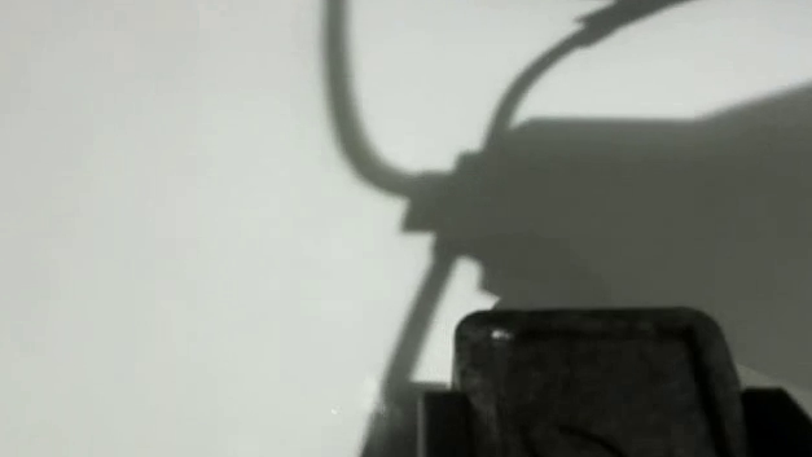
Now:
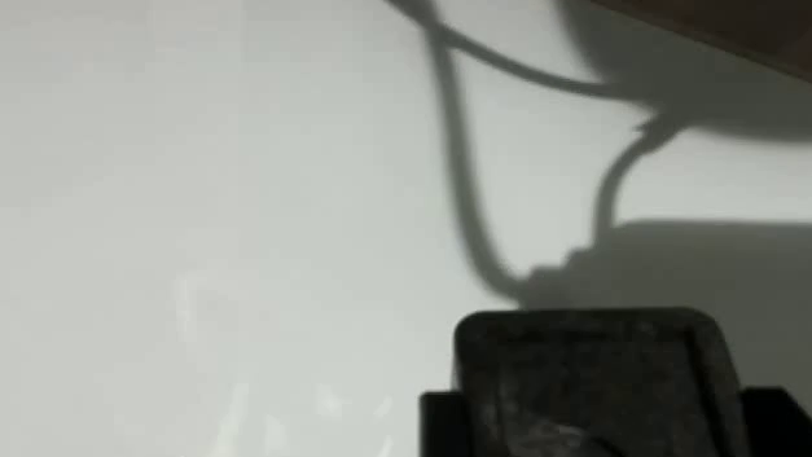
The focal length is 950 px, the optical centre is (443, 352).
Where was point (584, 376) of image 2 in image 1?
moved
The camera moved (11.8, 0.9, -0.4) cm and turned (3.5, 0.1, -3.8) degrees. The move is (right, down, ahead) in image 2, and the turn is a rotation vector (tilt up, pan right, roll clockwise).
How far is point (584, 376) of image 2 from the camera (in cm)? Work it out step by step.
In image 1: it moved, so can't triangulate
Estimated depth ≈ 16.2 cm
